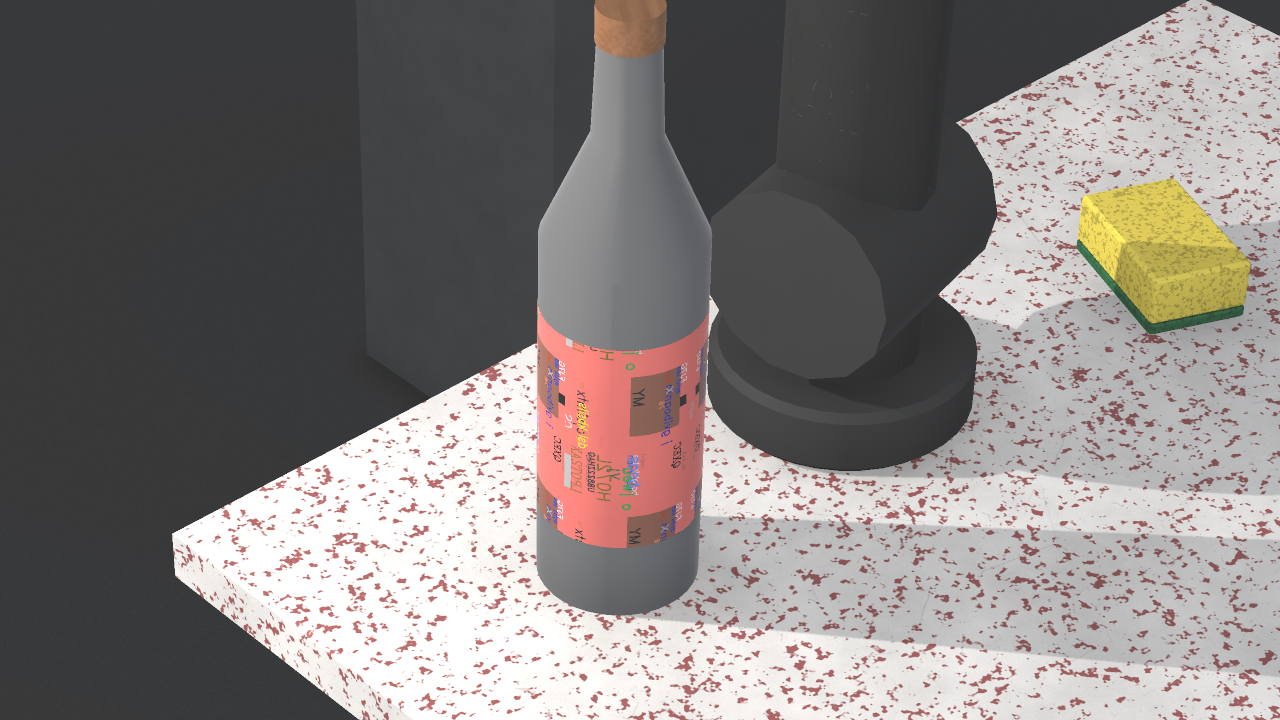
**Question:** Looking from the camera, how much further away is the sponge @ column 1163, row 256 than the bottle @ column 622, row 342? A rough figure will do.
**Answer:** Approx. 0.3 meters

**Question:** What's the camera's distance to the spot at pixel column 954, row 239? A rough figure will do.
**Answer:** Approx. 1.6 meters

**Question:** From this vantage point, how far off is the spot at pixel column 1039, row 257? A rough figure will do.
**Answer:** Approx. 1.8 meters

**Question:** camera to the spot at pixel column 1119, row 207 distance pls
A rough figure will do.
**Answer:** Approx. 1.8 meters

